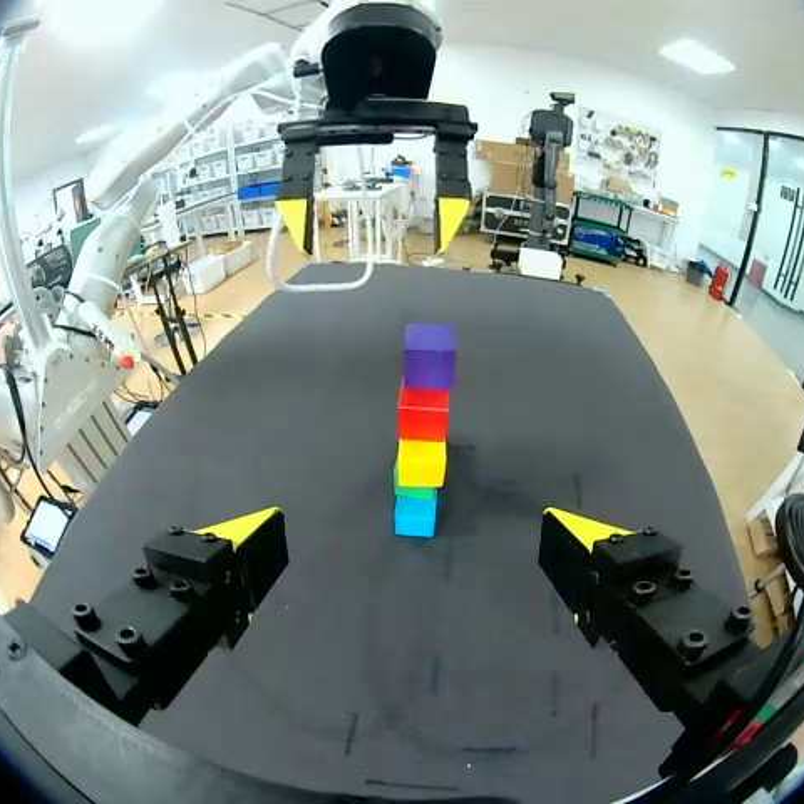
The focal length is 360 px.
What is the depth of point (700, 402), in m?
1.527
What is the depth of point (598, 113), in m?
2.672
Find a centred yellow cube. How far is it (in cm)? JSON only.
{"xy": [421, 459], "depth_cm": 22.6}
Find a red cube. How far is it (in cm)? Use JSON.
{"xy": [421, 409], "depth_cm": 21.3}
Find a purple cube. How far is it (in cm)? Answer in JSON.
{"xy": [427, 342], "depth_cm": 21.3}
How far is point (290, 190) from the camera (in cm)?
18.8
